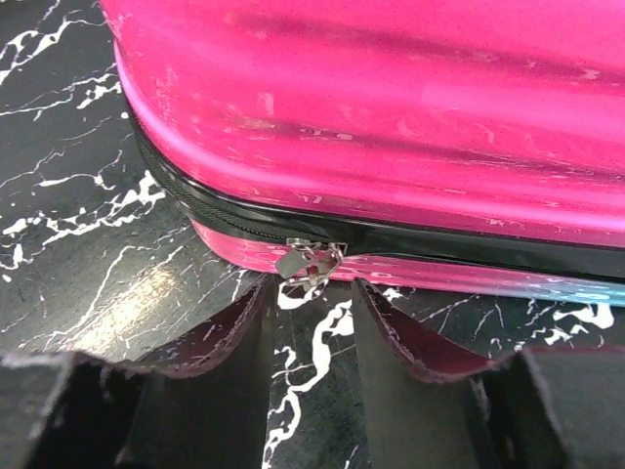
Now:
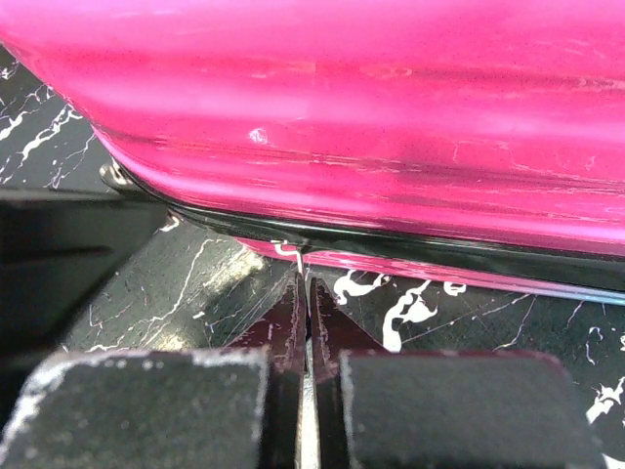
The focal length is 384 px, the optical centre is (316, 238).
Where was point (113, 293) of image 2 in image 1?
[3, 303]
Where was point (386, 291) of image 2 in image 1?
[316, 305]
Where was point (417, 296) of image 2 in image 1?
[346, 310]
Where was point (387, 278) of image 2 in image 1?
[318, 293]
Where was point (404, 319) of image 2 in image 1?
[334, 333]
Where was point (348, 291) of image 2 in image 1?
[279, 305]
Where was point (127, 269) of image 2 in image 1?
[23, 275]
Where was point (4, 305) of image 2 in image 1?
out of view
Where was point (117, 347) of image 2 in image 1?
hidden
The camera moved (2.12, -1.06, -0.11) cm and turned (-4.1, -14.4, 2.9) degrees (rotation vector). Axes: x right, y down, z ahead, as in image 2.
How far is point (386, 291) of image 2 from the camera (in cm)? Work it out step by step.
Match in image 1: (316, 305)
Lens distortion: small
Without the rotation = (316, 305) rotated by (4.1, 14.4, -2.9) degrees = (417, 276)
Shift in x = 417 - 386 = 31 px
Pixels from centre = 417 - 316 = 101 px
Depth = (focal length · move right - pixels from centre · move ahead) / shift = (384 · 2.12 - 101 · (-0.11)) / 31 = (814.08 - (-11.11)) / 31 = 825.19 / 31 = 26.6 cm
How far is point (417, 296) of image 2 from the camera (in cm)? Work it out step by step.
Match in image 1: (346, 310)
Lens distortion: small
Without the rotation = (346, 310) rotated by (4.1, 14.4, -2.9) degrees = (449, 281)
Shift in x = 449 - 417 = 32 px
Pixels from centre = 449 - 316 = 133 px
Depth = (focal length · move right - pixels from centre · move ahead) / shift = (384 · 2.12 - 133 · (-0.11)) / 32 = (814.08 - (-14.63)) / 32 = 828.71 / 32 = 25.9 cm
